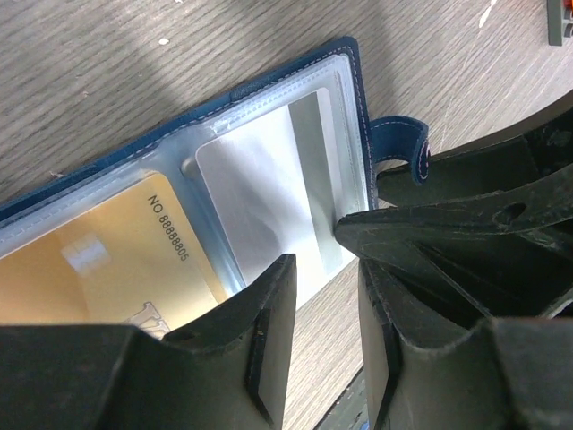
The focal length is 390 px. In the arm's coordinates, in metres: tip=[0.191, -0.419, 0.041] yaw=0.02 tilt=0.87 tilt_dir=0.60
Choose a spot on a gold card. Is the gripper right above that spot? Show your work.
Gold card: pixel (115, 269)
Spot straight below the gripper: (295, 248)
Error right in the image ≈ -0.066 m
Error up in the image ≈ 0.018 m (as if seen from straight overhead; perspective puts the point's pixel below the landing spot)
Image right, in the arm's axes = (cos(yaw), sin(yaw)) = (cos(0.02), sin(0.02)) = (1.000, 0.020)
Image up, in the arm's axes = (-sin(yaw), cos(yaw)) = (-0.020, 1.000)
Move = error right * image right + error up * image up = -0.066 * (1.000, 0.020) + 0.018 * (-0.020, 1.000) = (-0.066, 0.017) m
Target = tip + move = (0.191, -0.419) + (-0.066, 0.017) = (0.125, -0.402) m
Length of the move = sqrt((-0.066)^2 + 0.017^2) = 0.068 m
Lined up (within 0.02 m)? 0.068 >= 0.02, so no
